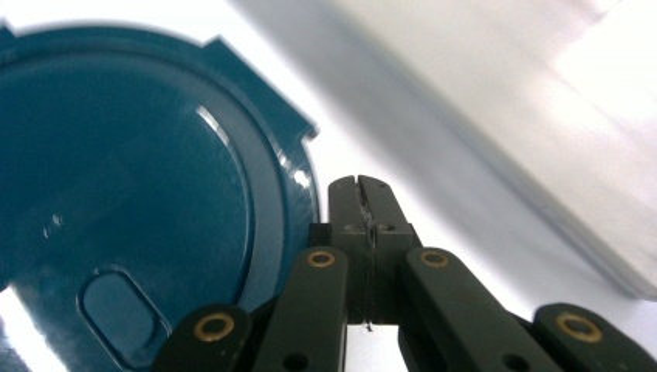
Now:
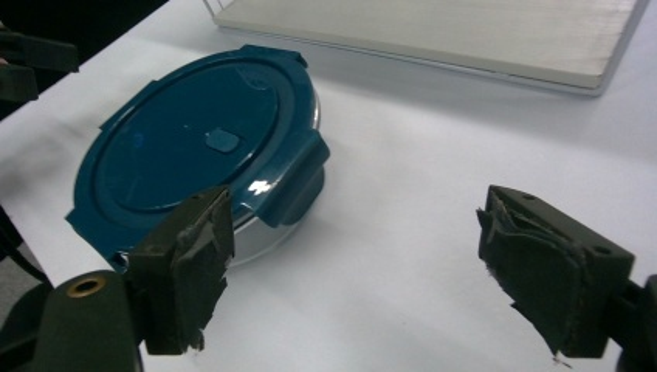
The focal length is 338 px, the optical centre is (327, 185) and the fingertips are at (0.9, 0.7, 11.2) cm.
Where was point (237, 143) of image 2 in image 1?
[149, 335]
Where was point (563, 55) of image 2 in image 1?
[635, 235]
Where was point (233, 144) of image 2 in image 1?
[139, 338]
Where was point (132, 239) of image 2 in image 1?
out of view
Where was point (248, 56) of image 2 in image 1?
[218, 74]
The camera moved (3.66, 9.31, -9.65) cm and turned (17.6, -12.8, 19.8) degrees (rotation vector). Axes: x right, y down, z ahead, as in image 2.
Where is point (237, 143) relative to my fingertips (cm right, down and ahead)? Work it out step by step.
Same point in image 1: (149, 335)
Lens distortion: small
Corrected for the turn = (149, 335) rotated by (-17.6, 12.8, -19.8) degrees = (294, 514)
Shift in y = 514 − 143 = 371 px
Pixels from centre = 514 − 185 = 329 px
Depth = (focal length × move down − pixels from centre × move ahead) / shift = (338 × 9.31 − 329 × (-9.65)) / 371 = (3146.78 − (-3174.85)) / 371 = 6321.63 / 371 = 17.0 cm
Right of the camera = (x − centre x) × depth / focal length = (237 − 327) × 17.0 / 338 = -4.5 cm
Down from the camera = (y − centre y) × depth / focal length = (143 − 185) × 17.0 / 338 = -2.1 cm
From the fingertips = (right, down, depth) − fingertips = (-4.5, -2.1, 17.0) − (0.9, 0.7, 11.2) = (-5.4, -2.8, 5.8) cm
Between the fingers? no
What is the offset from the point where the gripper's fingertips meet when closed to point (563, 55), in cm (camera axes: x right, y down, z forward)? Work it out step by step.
Same point in image 1: (635, 235)
Lens distortion: small
Corrected for the turn = (635, 235) rotated by (-17.6, 12.8, -19.8) degrees = (855, 211)
Shift in x = 855 − 563 = 292 px
Pixels from centre = 855 − 327 = 528 px
Depth = (focal length × move right − pixels from centre × move ahead) / shift = (338 × 3.66 − 528 × (-9.65)) / 292 = (1237.08 − (-5095.2)) / 292 = 6332.28 / 292 = 21.7 cm
Right of the camera ≈ 15.3 cm
Down from the camera ≈ -8.5 cm
From the fingertips = (right, down, depth) − fingertips = (15.3, -8.5, 21.7) − (0.9, 0.7, 11.2) = (14.4, -9.2, 10.5) cm
Between the fingers? no
